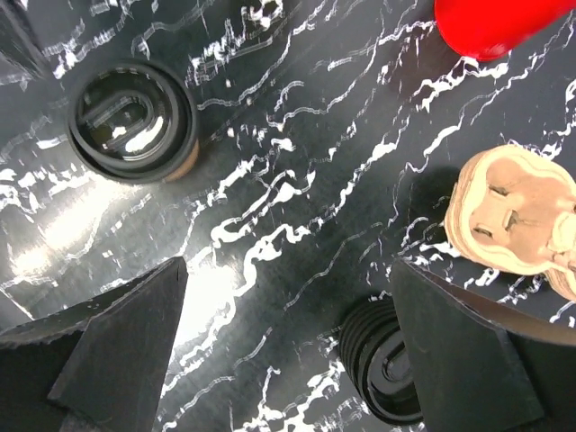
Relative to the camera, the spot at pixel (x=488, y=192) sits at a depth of 350 millimeters.
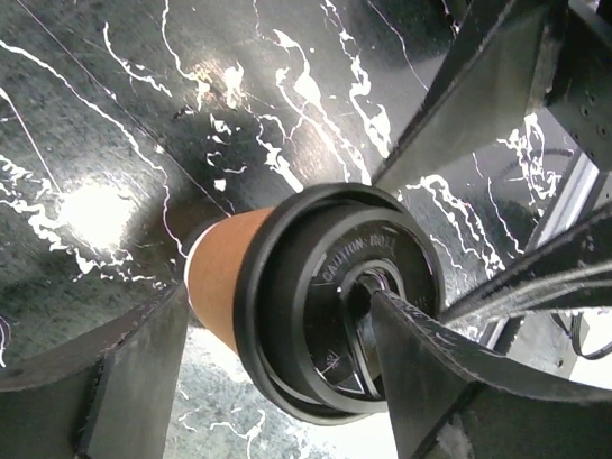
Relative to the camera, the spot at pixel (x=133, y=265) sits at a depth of 203 millimeters.
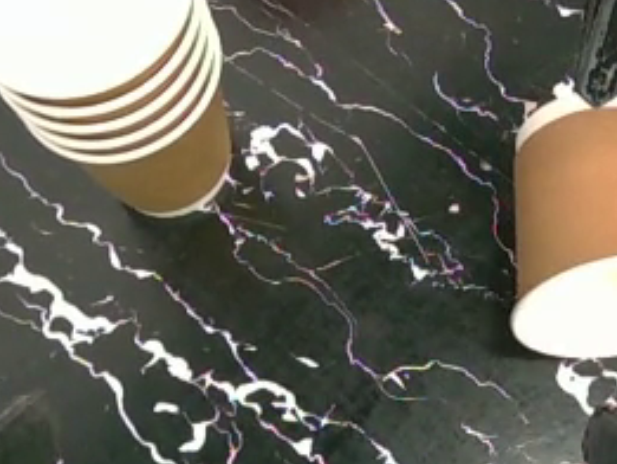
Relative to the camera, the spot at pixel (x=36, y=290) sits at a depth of 459 millimeters.
